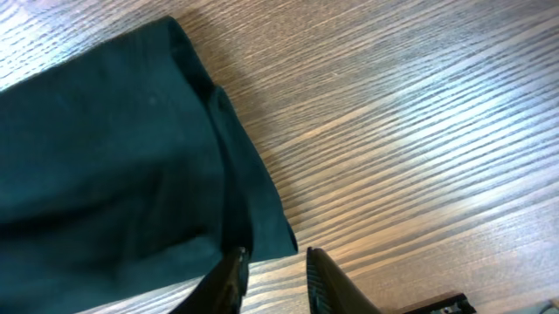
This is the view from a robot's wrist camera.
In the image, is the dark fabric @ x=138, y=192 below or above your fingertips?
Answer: above
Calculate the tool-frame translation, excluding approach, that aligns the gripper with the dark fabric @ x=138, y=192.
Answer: left by 0.093 m and down by 0.029 m
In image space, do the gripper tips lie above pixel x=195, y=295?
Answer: yes
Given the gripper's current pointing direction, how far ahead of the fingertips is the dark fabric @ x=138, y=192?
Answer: roughly 0.089 m
